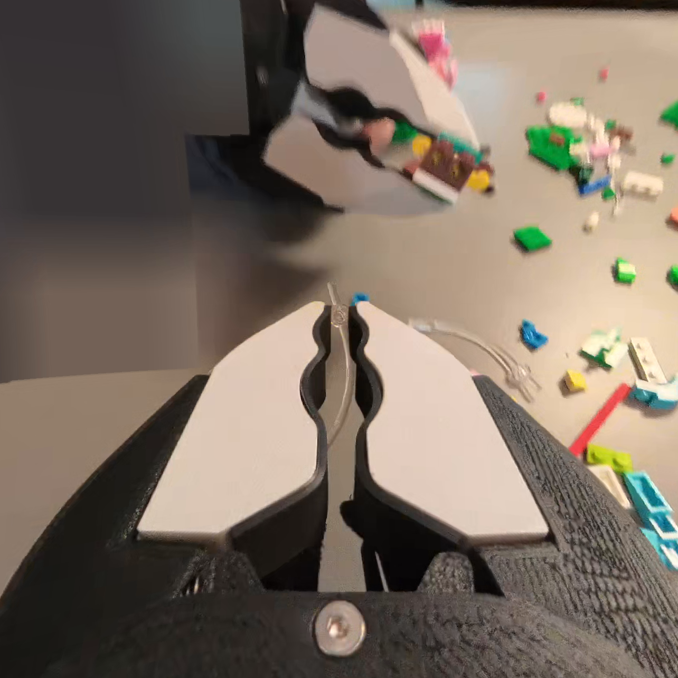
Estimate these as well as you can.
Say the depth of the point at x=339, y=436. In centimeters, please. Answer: roughly 18.7 cm
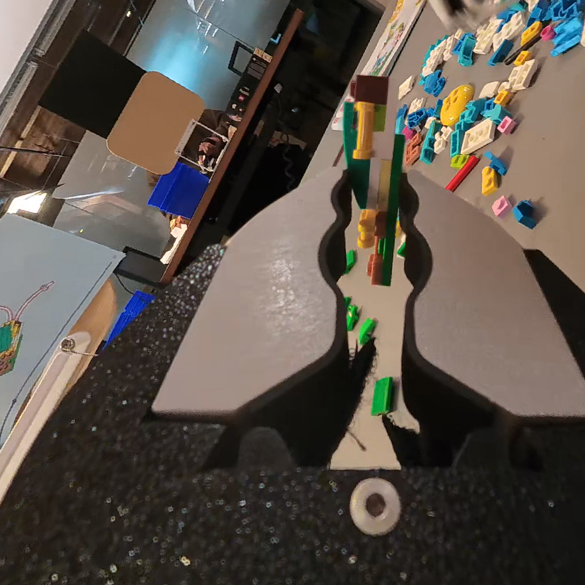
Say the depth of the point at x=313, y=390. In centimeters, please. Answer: roughly 7.4 cm
